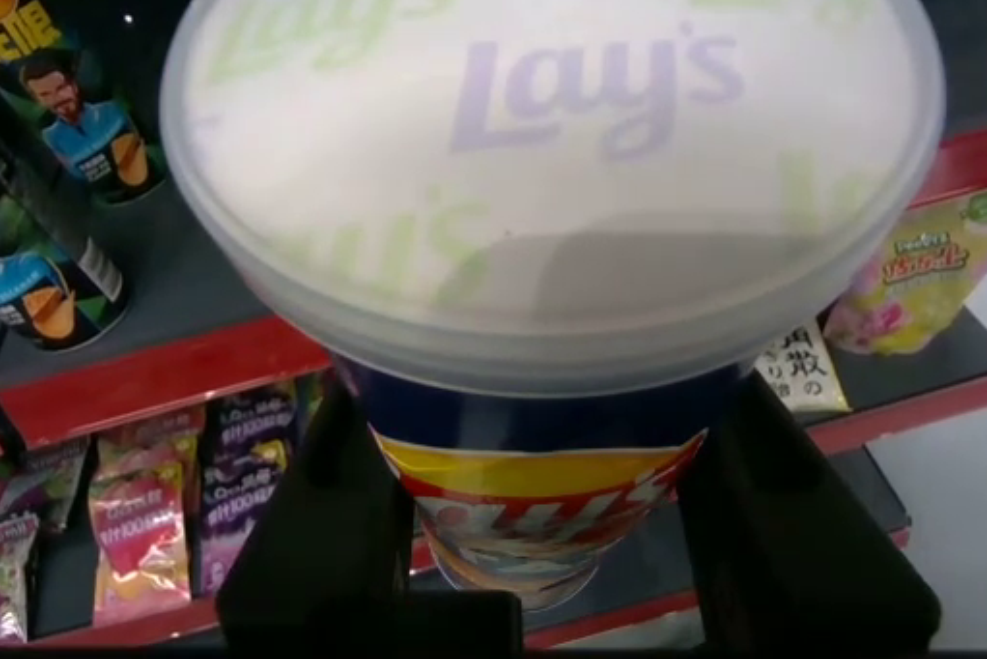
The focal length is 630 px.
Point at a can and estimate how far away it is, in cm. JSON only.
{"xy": [47, 76], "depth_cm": 38.0}
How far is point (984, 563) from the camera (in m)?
1.089
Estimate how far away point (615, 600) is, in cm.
100.5
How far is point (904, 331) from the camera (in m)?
0.717
